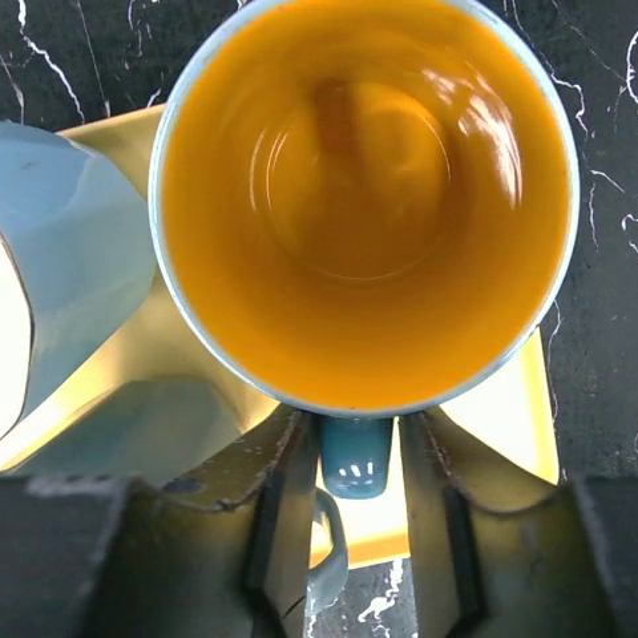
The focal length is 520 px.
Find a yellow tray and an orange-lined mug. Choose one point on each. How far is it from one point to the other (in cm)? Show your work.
Yellow tray: at (507, 411), depth ≈ 24.0 cm
Orange-lined mug: at (364, 172), depth ≈ 14.7 cm
Offset across the image ≈ 10.6 cm
Depth offset = 24.0 - 14.7 = 9.3 cm
Straight-line distance = sqrt(offset across the image^2 + depth offset^2) = sqrt(10.6^2 + 9.3^2) = 14.1 cm
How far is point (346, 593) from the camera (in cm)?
27.5
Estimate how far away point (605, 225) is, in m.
0.22
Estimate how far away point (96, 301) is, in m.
0.14
